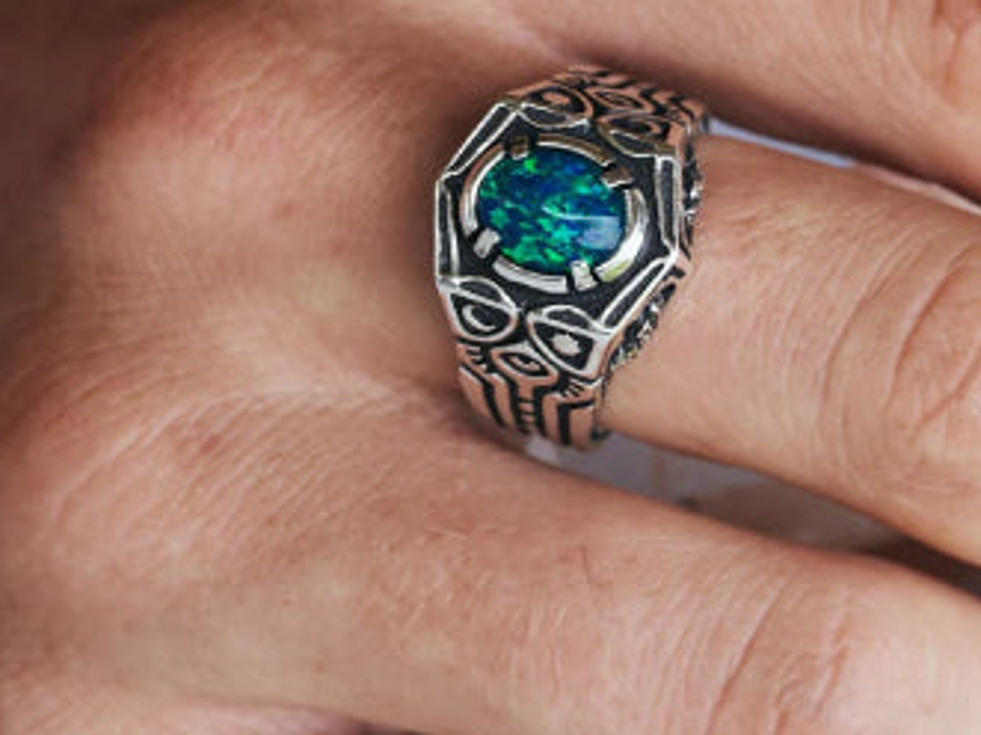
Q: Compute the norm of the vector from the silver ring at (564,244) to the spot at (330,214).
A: About 1.9 centimetres
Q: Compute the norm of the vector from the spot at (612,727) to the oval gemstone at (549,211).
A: About 3.5 centimetres
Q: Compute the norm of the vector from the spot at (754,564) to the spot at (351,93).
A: About 4.2 centimetres
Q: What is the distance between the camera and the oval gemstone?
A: About 19.2 centimetres
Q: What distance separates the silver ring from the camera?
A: About 19.2 centimetres
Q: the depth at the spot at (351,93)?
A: About 20.3 centimetres
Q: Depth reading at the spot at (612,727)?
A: About 19.9 centimetres
